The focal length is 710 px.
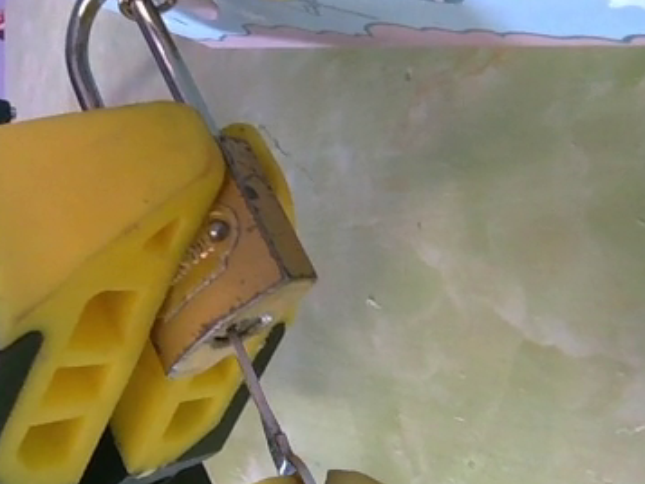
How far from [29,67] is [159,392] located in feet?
1.725

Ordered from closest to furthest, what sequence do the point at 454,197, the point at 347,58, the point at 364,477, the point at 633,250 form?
the point at 364,477 < the point at 633,250 < the point at 454,197 < the point at 347,58

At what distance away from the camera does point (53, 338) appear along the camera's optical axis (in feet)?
0.303

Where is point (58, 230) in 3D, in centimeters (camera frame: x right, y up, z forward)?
(-3.5, 0.2, 9.2)

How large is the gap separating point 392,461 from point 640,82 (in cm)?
10.1

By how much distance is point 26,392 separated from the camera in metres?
0.094

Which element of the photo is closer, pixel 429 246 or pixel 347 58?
pixel 429 246

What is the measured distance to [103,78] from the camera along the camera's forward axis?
0.384 m

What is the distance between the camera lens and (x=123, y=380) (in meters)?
0.108

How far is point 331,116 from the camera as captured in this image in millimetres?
192

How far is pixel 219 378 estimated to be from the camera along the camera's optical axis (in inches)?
5.01

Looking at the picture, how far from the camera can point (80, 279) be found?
0.091 metres

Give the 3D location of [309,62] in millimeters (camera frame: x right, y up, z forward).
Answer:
(-4, 52, 202)

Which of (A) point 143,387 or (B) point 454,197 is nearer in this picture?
(A) point 143,387

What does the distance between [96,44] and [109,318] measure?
0.332 meters

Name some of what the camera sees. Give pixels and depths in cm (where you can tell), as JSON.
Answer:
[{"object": "key", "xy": [264, 418]}, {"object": "padlock", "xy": [237, 277], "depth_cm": 9.9}]

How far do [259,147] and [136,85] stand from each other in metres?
0.246

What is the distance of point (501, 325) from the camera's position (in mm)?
141
